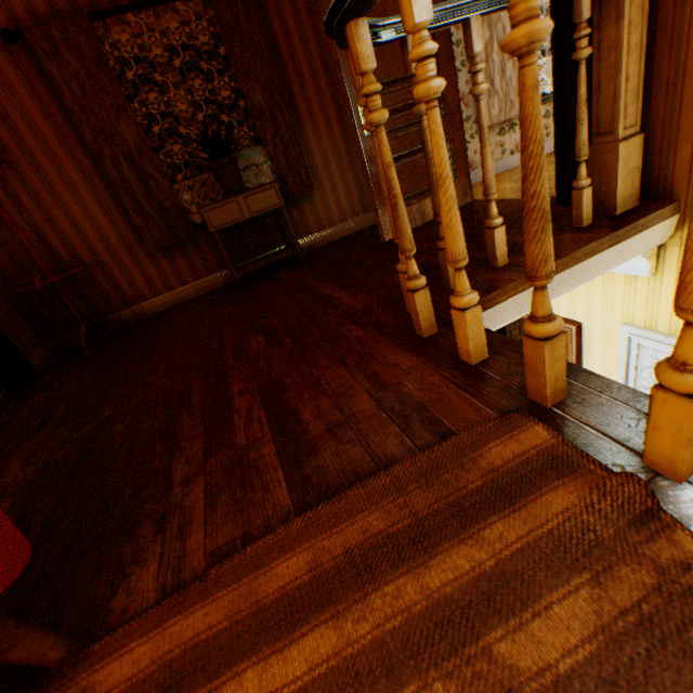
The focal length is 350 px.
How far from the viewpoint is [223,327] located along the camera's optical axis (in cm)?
276

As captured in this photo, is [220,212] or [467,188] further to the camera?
[467,188]

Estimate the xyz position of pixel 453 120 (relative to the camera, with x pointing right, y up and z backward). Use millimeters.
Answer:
(1091, 2310, -3545)

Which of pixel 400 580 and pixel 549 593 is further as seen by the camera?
pixel 400 580

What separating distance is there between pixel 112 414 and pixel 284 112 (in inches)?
135

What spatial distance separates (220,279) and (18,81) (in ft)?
7.57

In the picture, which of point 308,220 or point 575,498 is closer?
point 575,498

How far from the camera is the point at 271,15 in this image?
347 cm

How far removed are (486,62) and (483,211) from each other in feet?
8.01

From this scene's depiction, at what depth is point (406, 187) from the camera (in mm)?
3490

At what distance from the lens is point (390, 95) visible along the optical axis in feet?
10.4

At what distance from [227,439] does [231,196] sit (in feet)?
8.84

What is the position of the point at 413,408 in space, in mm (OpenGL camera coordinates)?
(239, -224, -1245)

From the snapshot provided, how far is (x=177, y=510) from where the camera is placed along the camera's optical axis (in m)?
1.17

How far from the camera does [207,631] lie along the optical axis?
0.78m

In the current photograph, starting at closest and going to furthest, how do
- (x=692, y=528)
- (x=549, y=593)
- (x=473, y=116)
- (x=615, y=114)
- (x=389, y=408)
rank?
1. (x=549, y=593)
2. (x=692, y=528)
3. (x=389, y=408)
4. (x=615, y=114)
5. (x=473, y=116)

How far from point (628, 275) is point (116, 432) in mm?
3538

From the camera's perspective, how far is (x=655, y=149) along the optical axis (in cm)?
213

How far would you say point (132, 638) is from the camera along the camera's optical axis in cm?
82

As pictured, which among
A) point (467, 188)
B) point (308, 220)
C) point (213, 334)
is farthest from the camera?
point (308, 220)

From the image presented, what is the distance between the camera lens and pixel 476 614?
0.65 meters

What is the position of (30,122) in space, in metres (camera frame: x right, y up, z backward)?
(-2.84, 2.01, -3.12)

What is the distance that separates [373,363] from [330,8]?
1276 millimetres
